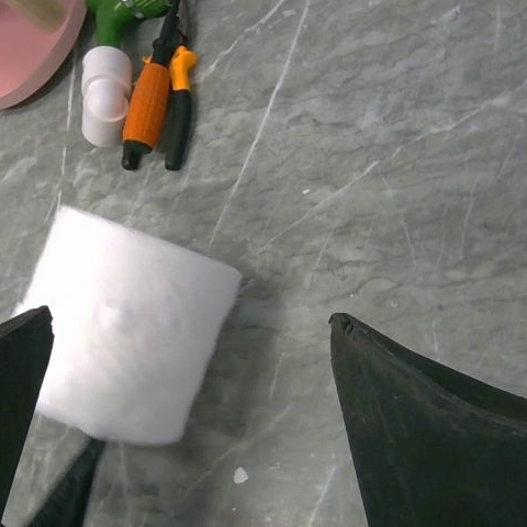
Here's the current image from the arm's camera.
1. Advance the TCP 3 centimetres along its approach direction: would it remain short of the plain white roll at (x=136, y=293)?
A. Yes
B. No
A
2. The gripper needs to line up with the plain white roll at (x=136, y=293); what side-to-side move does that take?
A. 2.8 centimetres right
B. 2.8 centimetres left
B
